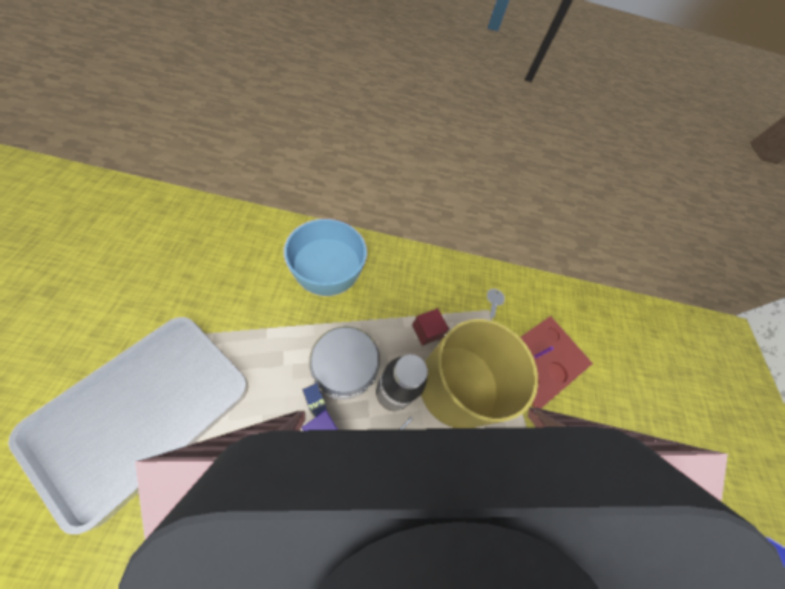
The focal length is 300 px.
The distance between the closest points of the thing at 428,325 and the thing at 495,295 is 3.3in.
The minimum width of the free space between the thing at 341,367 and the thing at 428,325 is 2.5in.
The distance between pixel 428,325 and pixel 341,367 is 4.9in.
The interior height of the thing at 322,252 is 1.4in.
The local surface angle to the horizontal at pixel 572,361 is 1 degree.
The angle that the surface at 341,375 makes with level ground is 0 degrees.
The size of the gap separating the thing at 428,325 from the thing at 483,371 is 0.5in.
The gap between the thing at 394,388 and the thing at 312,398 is 2.4in.
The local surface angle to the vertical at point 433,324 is 89 degrees.
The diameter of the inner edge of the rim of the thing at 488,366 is 4.0in.
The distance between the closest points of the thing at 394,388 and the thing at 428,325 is 2.0in.
